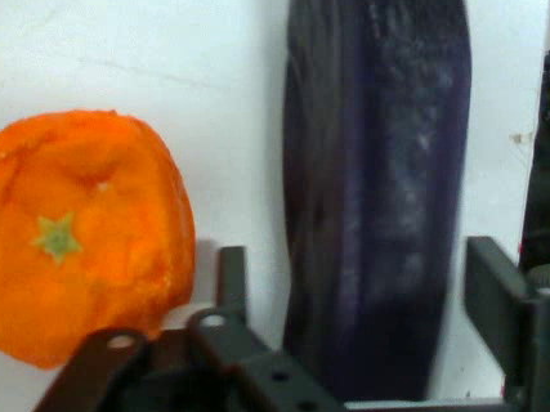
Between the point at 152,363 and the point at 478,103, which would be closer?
the point at 152,363

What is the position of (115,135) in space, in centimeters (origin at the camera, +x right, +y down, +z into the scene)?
(-3.3, -1.5, 16.0)

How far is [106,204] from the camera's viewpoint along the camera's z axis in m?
0.160

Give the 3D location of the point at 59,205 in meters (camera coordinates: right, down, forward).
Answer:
(-0.044, 0.000, 0.158)

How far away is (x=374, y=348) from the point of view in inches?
6.77

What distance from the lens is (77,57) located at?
7.70 inches

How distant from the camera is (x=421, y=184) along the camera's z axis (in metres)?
0.169

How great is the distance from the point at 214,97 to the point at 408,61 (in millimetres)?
53

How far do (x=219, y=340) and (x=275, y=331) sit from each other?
6.6 cm

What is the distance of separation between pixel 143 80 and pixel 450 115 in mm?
78

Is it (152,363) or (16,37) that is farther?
(16,37)

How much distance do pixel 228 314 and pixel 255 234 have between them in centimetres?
5.9

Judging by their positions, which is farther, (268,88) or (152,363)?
(268,88)

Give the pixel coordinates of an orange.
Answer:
(70,236)

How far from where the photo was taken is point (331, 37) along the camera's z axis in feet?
0.569

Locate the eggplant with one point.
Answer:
[379, 139]

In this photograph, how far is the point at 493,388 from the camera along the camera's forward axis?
211 millimetres

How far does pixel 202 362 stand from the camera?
0.447 ft

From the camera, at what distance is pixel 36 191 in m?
0.157
